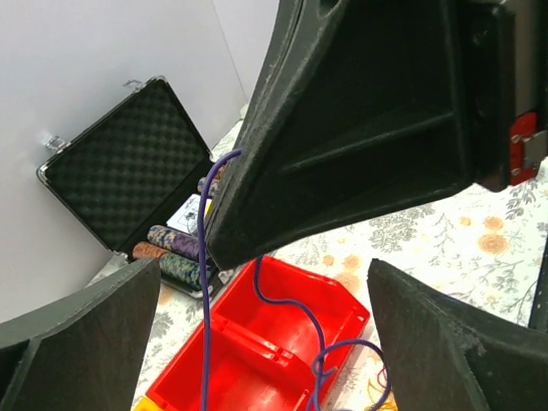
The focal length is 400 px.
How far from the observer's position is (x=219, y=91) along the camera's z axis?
0.975 meters

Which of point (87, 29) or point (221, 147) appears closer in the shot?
point (87, 29)

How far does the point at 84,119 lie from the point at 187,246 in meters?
0.291

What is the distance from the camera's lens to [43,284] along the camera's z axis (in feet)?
2.243

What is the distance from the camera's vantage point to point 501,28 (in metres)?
0.086

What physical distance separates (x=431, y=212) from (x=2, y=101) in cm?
68.8

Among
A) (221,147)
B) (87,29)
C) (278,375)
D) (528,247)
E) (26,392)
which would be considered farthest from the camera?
(221,147)

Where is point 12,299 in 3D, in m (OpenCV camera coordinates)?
(-0.439, 0.159, 0.642)

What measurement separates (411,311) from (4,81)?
2.234 feet

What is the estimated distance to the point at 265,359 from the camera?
46.4 cm

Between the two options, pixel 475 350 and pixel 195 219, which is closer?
pixel 475 350

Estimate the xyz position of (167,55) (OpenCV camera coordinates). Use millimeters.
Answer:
(-221, -309, 821)

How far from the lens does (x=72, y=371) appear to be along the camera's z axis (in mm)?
82

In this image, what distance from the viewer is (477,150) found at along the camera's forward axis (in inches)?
4.35

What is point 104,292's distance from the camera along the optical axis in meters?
0.103

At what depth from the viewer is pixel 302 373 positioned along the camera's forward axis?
0.451 metres

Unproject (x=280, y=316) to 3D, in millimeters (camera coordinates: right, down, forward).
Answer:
(9, 165, 584)

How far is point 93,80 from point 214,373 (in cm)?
53.6

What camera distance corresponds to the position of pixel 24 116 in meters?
0.611

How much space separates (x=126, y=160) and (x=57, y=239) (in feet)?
0.612

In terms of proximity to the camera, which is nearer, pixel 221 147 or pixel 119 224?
pixel 119 224

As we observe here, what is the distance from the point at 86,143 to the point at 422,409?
2.262 ft

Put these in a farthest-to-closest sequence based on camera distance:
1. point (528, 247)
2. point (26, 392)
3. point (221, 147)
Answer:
point (221, 147) > point (528, 247) > point (26, 392)
